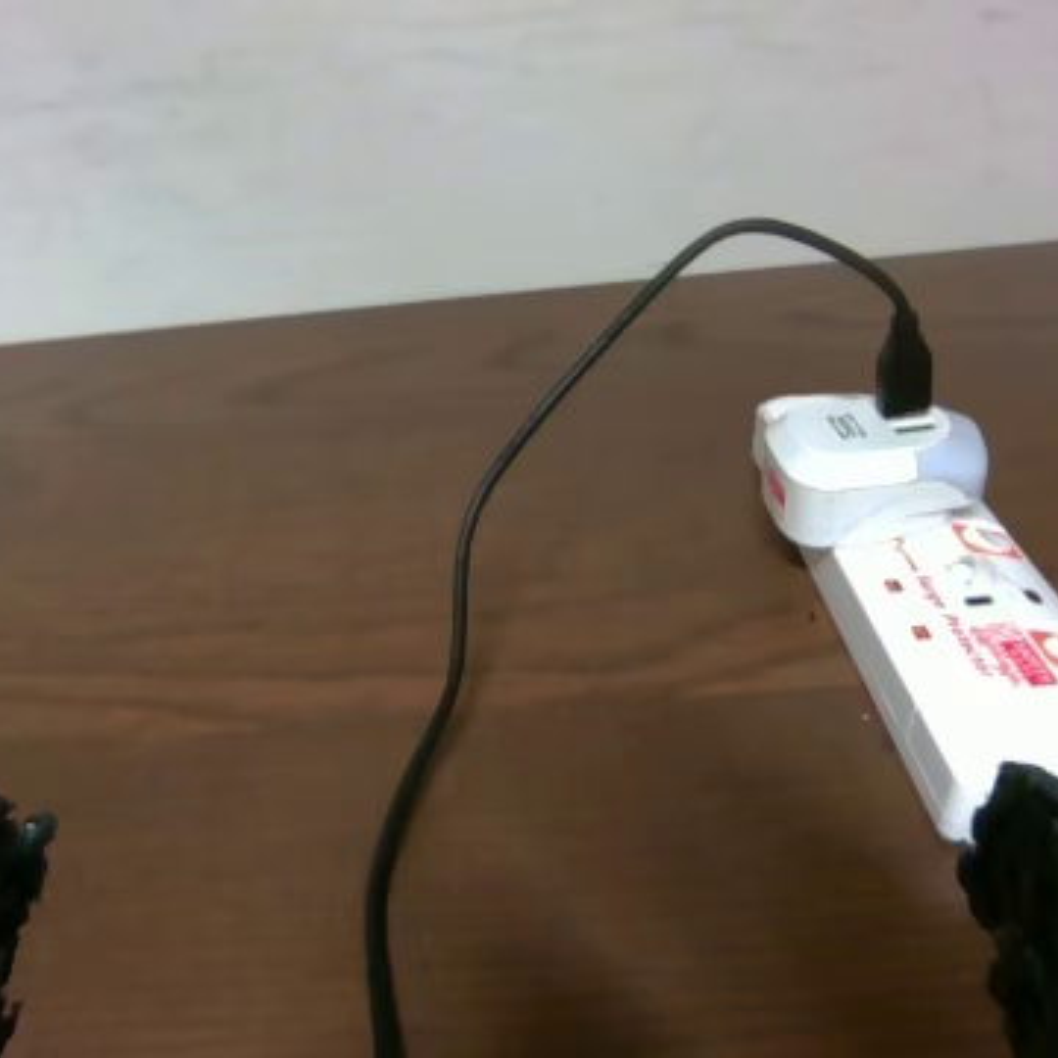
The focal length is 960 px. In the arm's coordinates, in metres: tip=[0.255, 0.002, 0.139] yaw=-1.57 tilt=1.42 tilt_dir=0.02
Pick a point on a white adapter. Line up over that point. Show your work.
White adapter: at (1000, 689)
Where the gripper would land: below the image
Gap right in the image ≈ 0.135 m
Gap up in the image ≈ 0.138 m
Image right, in the arm's axes = (cos(yaw), sin(yaw)) = (cos(-1.57), sin(-1.57)) = (0.001, -1.000)
Image up, in the arm's axes = (-sin(yaw), cos(yaw)) = (1.000, 0.001)
Move = gap right * image right + gap up * image up = 0.135 * (0.001, -1.000) + 0.138 * (1.000, 0.001) = (0.138, -0.135) m
Target = tip + move = (0.255, 0.002) + (0.138, -0.135) = (0.393, -0.133) m
Length of the move = sqrt(0.138^2 + (-0.135)^2) = 0.193 m
Lined up before moving (within 0.02 m)? 0.193 >= 0.02, so no
